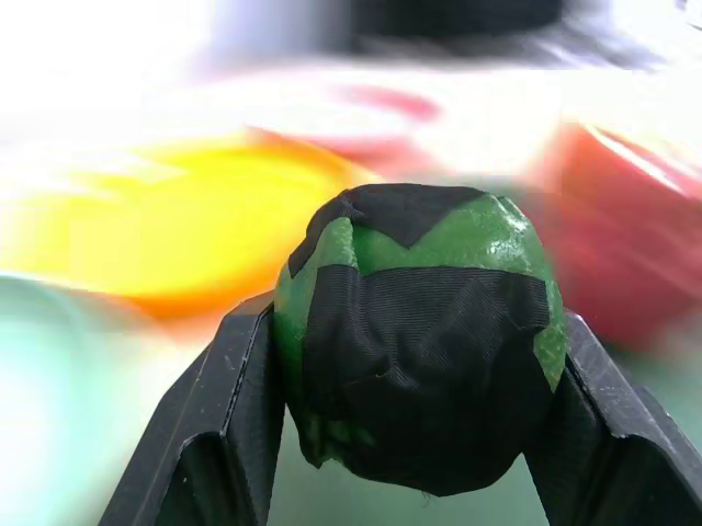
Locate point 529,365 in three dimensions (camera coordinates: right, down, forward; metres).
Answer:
(0.026, 0.015, 0.064)

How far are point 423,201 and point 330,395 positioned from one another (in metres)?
0.04

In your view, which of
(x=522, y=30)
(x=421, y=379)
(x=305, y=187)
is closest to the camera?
(x=421, y=379)

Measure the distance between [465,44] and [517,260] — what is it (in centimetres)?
96.8

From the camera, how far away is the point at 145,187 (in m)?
0.29

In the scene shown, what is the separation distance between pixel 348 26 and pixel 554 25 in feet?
1.41

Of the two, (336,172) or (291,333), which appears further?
(336,172)

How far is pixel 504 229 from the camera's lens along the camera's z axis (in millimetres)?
71

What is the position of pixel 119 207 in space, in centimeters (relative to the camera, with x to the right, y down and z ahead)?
(-14.7, -3.7, 27.0)

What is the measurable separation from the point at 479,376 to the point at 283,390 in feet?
0.12

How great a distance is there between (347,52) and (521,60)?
360mm

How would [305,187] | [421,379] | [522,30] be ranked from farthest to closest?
1. [522,30]
2. [305,187]
3. [421,379]

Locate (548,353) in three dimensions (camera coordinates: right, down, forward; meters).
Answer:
(0.029, 0.013, 0.064)

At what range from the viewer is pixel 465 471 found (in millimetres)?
71

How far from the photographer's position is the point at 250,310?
79mm

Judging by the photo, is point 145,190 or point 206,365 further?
point 145,190

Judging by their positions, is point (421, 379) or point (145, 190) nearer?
point (421, 379)

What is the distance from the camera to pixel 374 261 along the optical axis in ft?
0.23

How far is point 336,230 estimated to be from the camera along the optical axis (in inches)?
2.91

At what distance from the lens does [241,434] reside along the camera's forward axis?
63 millimetres

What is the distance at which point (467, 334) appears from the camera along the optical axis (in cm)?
6.4

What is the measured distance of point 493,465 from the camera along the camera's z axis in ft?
0.23
